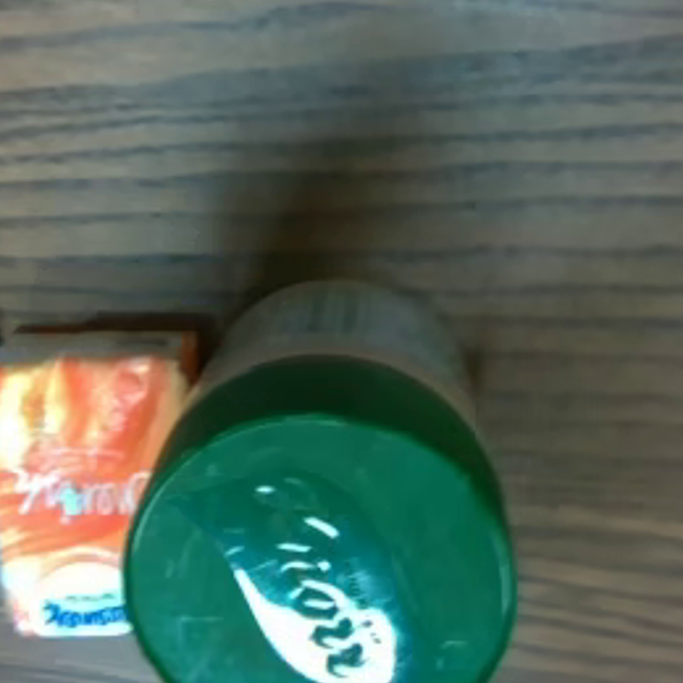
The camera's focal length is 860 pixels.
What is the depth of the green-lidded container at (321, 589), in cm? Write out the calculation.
Physical span ≈ 5.9 cm
Edge pixels: (128, 558), (494, 485)
Span in the image = √((494 − 128)² + (558 − 485)²) = 373 px
Distance = focal length × physical span ÷ span in the image = 860 × 5.9 ÷ 373 = 13.6 cm
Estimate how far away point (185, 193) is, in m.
0.208
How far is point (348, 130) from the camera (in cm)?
20.0
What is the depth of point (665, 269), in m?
0.203
